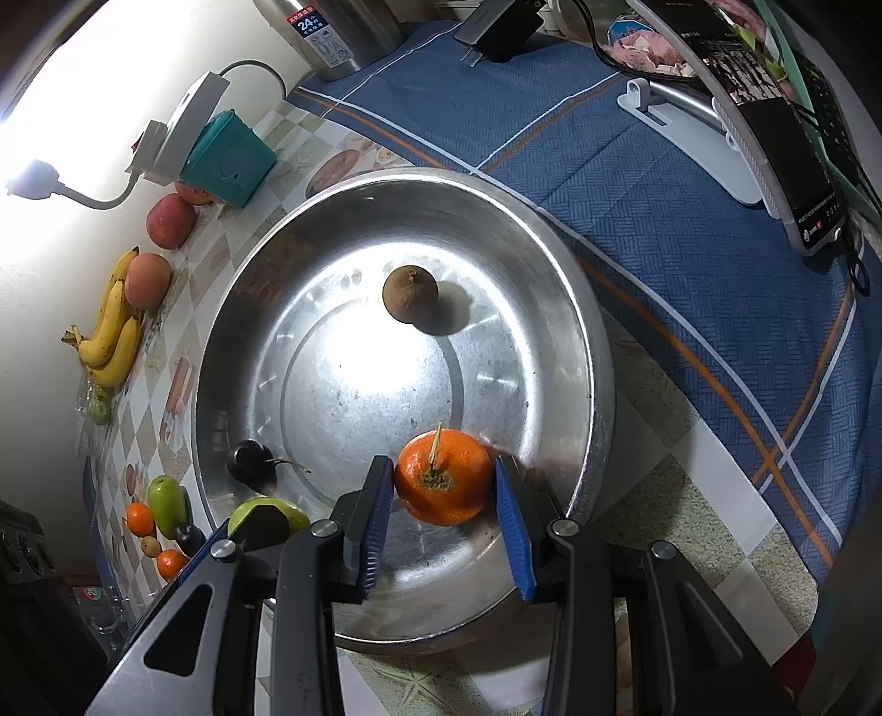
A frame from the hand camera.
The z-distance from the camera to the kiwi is 14 cm.
